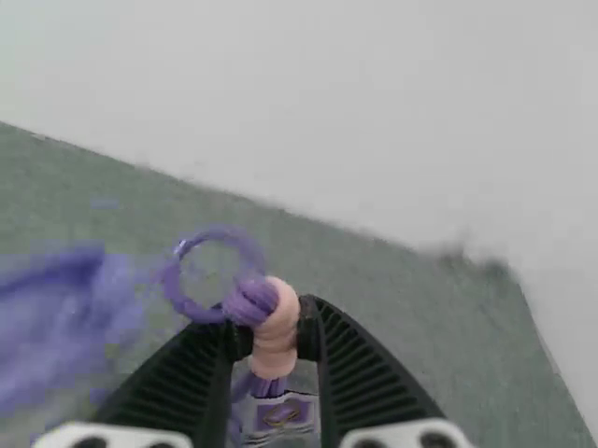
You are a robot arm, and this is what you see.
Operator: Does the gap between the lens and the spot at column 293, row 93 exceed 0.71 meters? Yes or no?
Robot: No.
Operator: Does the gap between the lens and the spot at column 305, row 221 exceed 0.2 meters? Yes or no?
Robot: Yes.
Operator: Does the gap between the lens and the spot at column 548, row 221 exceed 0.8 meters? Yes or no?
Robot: No.
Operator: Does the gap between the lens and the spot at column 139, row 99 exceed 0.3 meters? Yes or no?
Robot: Yes.
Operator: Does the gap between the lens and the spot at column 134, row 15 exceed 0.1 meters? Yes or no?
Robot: Yes.
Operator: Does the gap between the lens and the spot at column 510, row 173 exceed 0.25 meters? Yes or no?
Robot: Yes.
